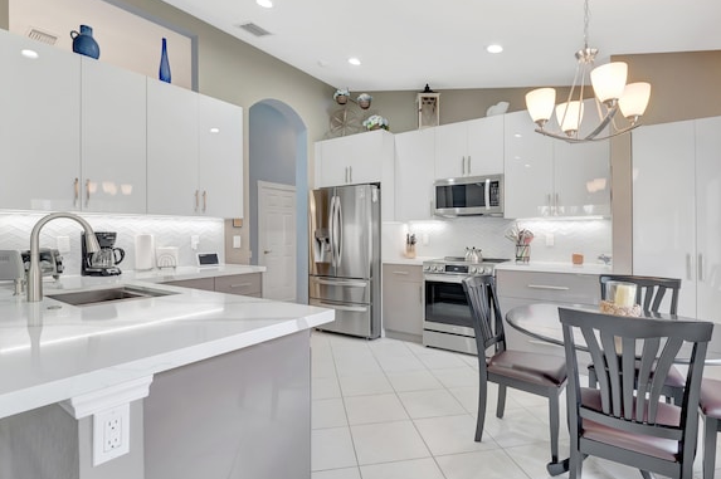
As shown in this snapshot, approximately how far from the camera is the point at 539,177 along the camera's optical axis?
3719mm

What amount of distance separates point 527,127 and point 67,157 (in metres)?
3.74

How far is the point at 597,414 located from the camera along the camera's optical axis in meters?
1.53

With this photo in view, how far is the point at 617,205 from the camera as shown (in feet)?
10.8

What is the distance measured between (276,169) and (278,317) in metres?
5.08

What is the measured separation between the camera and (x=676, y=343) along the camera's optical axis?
1.34 meters

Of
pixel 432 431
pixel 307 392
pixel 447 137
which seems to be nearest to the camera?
pixel 307 392

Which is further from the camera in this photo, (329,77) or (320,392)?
(329,77)

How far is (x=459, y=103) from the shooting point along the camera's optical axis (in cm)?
465

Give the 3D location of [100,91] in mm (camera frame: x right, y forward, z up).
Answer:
(-1751, 2721, 1000)

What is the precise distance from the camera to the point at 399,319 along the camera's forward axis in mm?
4415

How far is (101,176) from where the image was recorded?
2.75 metres

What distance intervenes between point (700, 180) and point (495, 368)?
2.27 meters

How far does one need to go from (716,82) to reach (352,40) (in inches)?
123

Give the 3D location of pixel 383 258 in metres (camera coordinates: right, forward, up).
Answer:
(0.27, 4.60, -0.22)

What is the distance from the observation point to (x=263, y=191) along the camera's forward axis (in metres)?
5.83

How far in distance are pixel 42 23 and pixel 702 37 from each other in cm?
508

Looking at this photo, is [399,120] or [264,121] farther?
[264,121]

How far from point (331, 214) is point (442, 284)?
1520 mm

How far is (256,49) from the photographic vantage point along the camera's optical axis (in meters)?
4.06

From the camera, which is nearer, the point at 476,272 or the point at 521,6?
the point at 521,6

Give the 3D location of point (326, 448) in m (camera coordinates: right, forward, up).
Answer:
(-0.19, 2.22, -1.18)

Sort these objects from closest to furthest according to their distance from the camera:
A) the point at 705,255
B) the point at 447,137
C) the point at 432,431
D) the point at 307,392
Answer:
the point at 307,392
the point at 432,431
the point at 705,255
the point at 447,137
